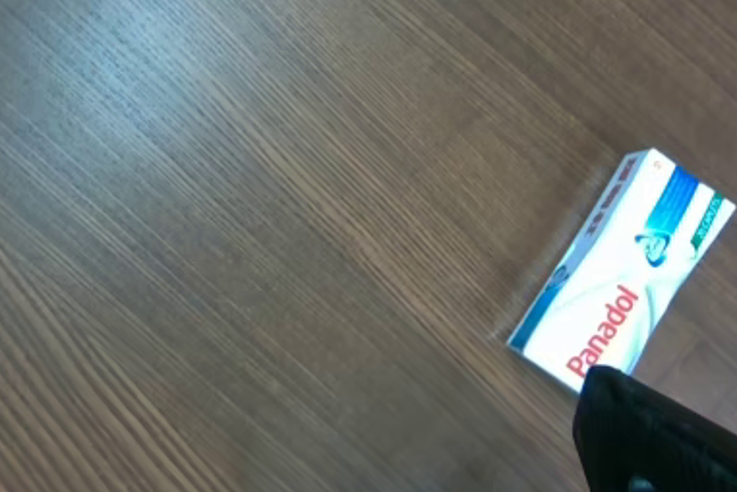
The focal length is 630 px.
### What would a ruler say the white Panadol box at column 660, row 214 is, lengthwise? Measure in centimeters.
11.8 centimetres or so.

### Tell me the distance between the camera and the white Panadol box at column 660, row 214. Measure in centimeters.
That's 30.0 centimetres.

